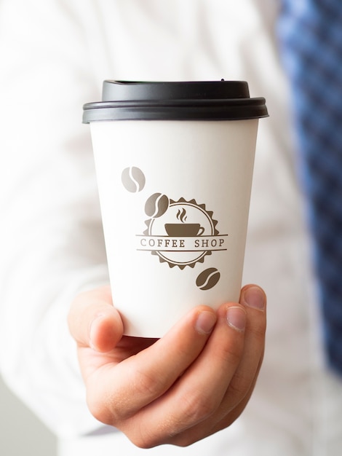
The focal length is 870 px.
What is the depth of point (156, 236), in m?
0.435
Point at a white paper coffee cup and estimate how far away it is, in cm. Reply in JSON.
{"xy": [173, 194], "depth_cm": 42.9}
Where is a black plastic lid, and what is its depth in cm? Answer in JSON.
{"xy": [175, 102], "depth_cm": 41.1}
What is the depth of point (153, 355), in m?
0.431
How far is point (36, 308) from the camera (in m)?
0.591
